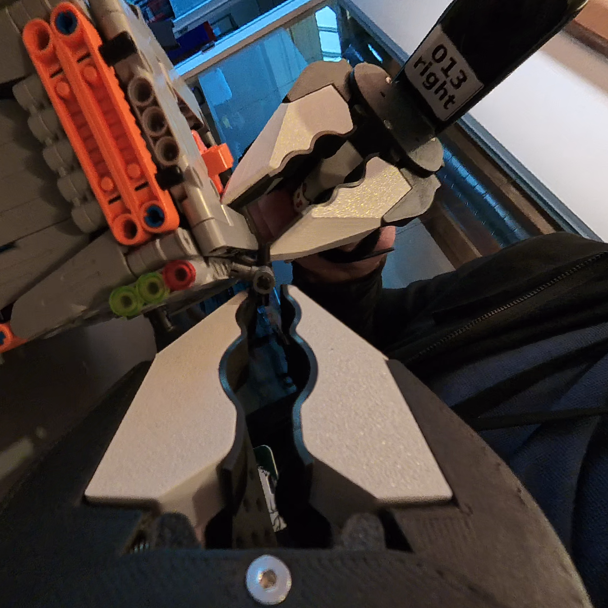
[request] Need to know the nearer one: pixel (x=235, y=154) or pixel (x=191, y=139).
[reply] pixel (x=191, y=139)
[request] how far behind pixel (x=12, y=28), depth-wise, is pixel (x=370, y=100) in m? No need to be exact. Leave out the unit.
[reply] 0.12
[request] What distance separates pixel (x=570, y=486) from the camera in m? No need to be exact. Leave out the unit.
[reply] 0.23
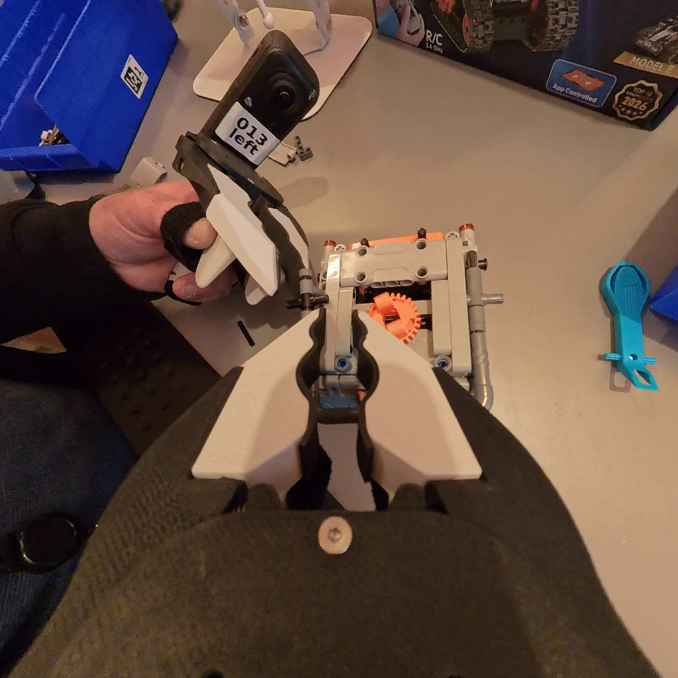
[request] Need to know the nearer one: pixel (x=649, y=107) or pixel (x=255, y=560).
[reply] pixel (x=255, y=560)
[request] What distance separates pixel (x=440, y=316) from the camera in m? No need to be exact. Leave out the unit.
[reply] 0.14
